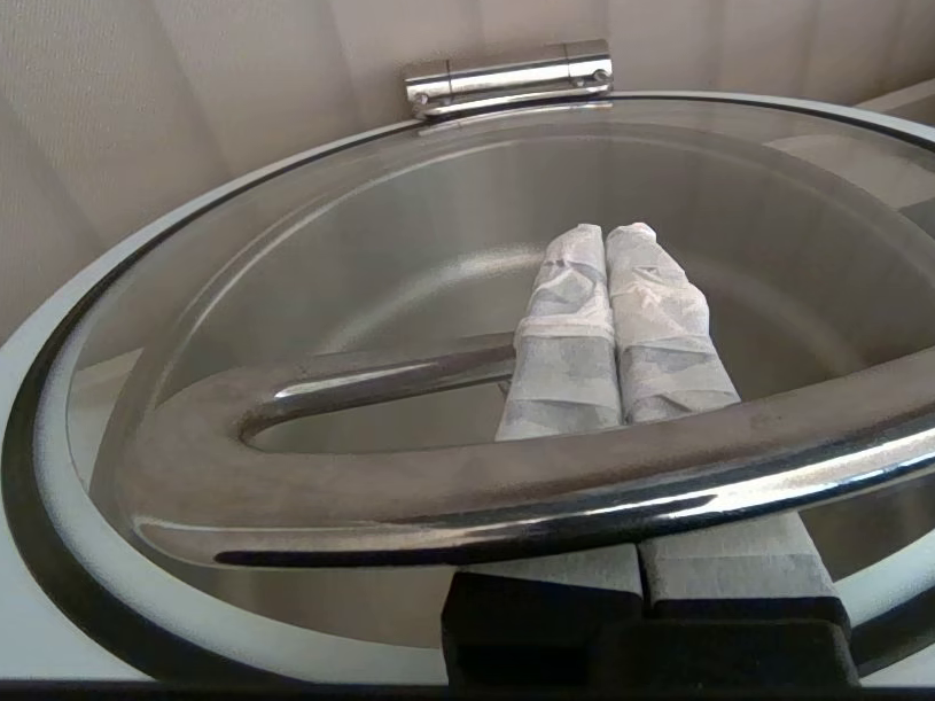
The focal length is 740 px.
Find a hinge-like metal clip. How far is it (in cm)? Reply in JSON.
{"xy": [563, 71], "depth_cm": 42.8}
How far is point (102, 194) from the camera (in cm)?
39.7
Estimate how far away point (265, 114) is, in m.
0.408
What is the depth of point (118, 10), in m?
0.354
